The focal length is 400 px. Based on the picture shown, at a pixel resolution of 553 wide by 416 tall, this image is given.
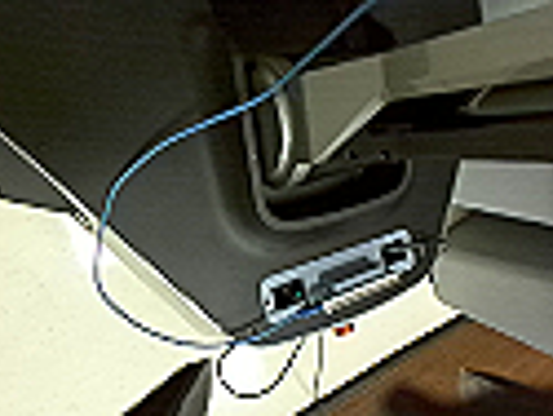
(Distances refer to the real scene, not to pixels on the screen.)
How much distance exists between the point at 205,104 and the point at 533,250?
2.682 ft

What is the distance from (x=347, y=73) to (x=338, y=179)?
0.24 metres

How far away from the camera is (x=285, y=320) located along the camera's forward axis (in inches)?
17.14

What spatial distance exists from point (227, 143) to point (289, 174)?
0.07 metres

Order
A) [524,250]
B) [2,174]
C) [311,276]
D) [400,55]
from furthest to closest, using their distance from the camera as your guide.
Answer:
[524,250] > [311,276] > [2,174] > [400,55]

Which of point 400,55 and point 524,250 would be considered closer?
point 400,55

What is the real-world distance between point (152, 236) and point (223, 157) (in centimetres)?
10.3

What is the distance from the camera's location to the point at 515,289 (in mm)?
882

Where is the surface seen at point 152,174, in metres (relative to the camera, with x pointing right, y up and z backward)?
(-0.117, 0.031, -0.375)

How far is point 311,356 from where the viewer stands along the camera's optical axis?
91.4 cm

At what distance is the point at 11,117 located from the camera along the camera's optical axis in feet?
1.11

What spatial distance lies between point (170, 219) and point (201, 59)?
6.25 inches

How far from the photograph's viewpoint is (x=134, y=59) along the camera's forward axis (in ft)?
1.22

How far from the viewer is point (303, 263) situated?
46.1 centimetres

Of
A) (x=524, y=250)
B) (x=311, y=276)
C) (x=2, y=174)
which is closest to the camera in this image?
(x=2, y=174)

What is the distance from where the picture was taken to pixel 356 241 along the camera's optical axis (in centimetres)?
50.0

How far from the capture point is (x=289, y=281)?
45.2 cm

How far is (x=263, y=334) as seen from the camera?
42.4 cm

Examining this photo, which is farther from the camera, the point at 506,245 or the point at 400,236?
the point at 506,245

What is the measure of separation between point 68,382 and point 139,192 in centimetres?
49.4

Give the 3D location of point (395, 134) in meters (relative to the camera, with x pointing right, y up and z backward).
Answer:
(0.088, 0.054, -0.297)

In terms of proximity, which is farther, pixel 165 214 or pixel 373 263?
pixel 373 263

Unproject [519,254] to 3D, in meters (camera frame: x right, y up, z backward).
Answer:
(0.533, -0.102, -0.887)
